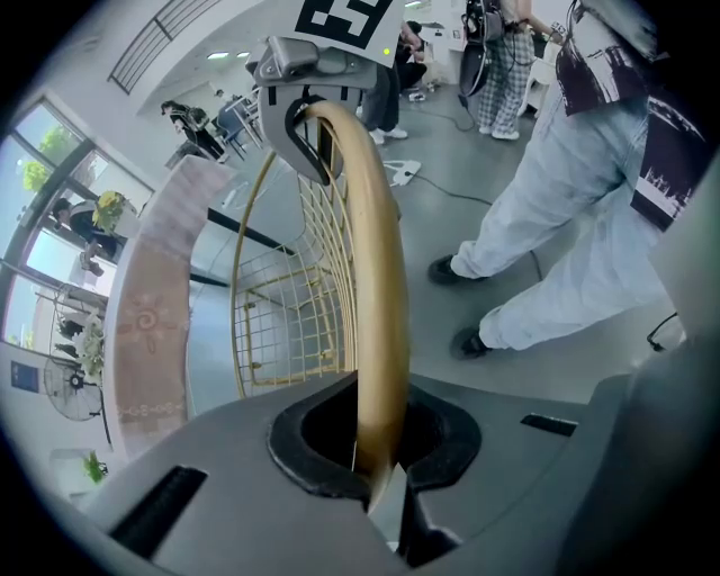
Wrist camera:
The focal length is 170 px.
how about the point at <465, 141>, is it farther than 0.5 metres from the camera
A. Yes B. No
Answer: A
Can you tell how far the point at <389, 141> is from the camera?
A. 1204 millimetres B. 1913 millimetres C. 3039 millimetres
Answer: A
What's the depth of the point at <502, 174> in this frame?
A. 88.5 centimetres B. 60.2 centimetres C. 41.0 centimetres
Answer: A
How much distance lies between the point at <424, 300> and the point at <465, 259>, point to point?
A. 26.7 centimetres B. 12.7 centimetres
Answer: A
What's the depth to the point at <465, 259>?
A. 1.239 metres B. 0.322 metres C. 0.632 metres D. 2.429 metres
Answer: C
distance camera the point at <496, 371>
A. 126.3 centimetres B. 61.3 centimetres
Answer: B
